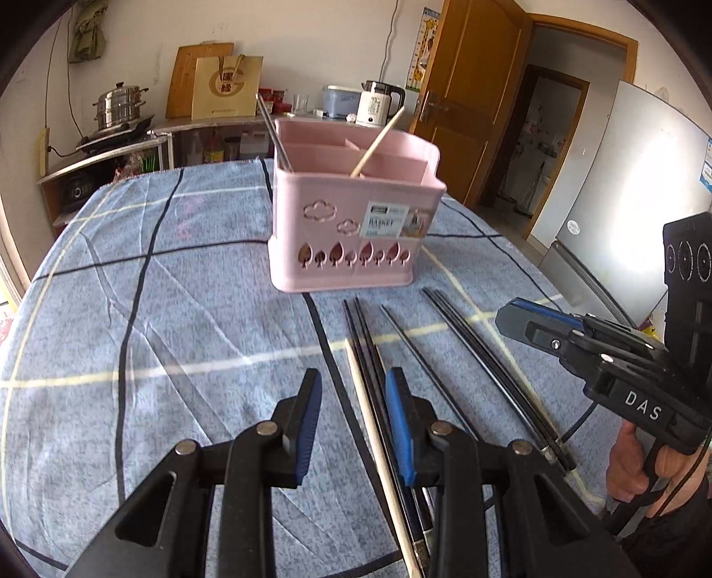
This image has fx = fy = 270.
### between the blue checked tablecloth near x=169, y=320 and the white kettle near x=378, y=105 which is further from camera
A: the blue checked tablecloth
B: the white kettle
B

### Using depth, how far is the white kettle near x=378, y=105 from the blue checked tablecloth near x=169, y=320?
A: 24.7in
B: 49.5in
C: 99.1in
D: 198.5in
B

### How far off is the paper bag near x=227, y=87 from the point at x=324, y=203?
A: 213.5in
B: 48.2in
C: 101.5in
B

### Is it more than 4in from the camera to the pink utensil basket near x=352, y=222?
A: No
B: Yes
B

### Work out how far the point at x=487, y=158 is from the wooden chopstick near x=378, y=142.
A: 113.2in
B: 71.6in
B

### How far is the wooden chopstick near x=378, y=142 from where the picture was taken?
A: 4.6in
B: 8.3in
B

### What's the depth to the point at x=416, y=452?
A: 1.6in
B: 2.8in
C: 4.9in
B

